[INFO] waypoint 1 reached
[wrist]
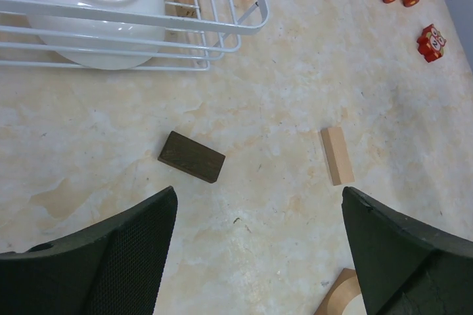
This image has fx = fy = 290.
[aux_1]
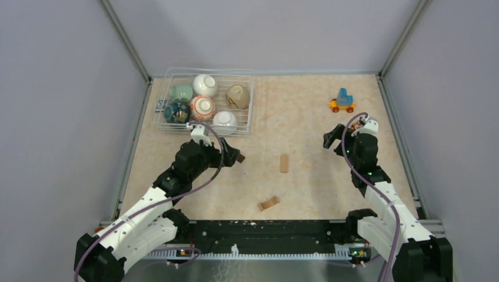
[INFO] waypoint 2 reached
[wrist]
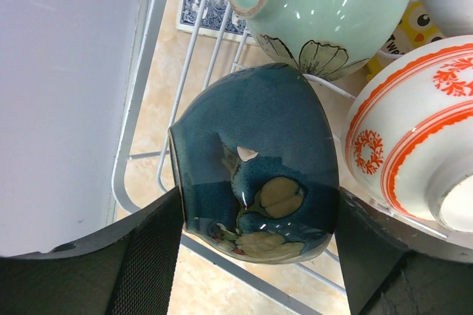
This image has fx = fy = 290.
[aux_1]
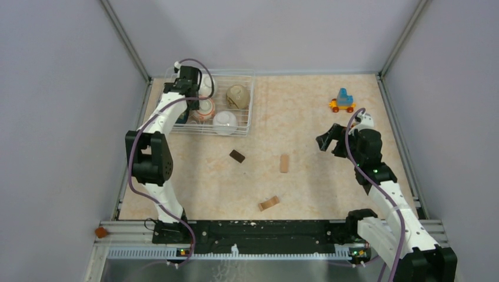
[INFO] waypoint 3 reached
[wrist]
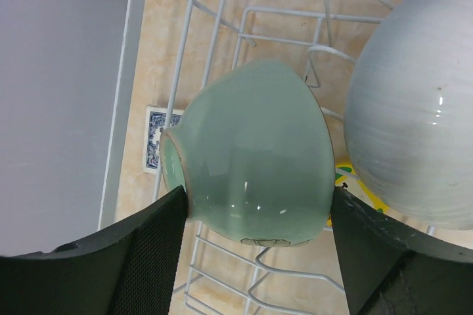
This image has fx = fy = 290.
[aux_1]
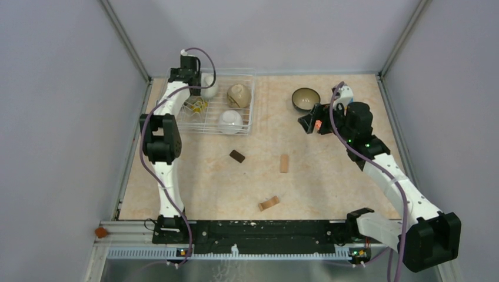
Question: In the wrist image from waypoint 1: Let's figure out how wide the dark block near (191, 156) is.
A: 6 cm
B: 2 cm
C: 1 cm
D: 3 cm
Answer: D: 3 cm

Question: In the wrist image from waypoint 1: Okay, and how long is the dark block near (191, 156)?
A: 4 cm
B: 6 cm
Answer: B: 6 cm

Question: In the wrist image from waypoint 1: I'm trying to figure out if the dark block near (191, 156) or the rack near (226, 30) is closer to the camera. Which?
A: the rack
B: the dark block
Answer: A: the rack

